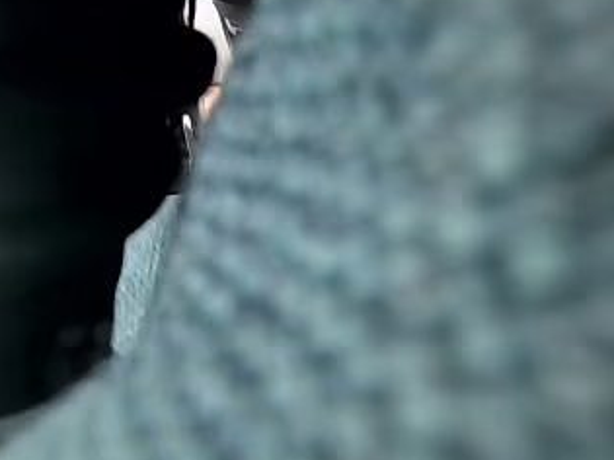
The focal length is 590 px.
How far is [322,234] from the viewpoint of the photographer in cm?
8.3

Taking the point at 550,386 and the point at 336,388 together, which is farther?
the point at 336,388

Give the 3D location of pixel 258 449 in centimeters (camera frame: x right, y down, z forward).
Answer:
(-0.6, 2.9, 7.8)

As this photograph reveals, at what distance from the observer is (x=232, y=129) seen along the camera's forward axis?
95 mm

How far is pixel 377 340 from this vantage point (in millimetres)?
76

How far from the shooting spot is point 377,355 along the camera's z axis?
76mm

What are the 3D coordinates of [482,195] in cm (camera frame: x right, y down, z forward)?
(2.3, -0.5, 7.8)

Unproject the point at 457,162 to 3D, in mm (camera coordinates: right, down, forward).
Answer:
(22, -10, 87)

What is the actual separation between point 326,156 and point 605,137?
0.110 feet

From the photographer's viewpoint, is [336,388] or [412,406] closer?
[412,406]

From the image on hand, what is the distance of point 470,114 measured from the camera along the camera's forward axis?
89mm

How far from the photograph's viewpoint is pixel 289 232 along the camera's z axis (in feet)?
0.268

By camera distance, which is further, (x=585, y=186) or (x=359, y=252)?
(x=359, y=252)

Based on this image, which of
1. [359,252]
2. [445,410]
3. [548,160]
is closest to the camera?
[445,410]

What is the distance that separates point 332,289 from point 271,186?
1.8 centimetres

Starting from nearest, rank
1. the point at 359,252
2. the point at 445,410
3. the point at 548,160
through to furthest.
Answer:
the point at 445,410 < the point at 548,160 < the point at 359,252

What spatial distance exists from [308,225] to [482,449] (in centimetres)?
4.5

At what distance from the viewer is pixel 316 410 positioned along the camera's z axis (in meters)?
0.078

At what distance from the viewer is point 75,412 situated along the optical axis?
3.52 inches

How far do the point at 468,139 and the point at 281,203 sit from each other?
0.099 ft

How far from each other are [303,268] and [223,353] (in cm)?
1.6

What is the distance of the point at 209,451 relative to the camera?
0.074 m
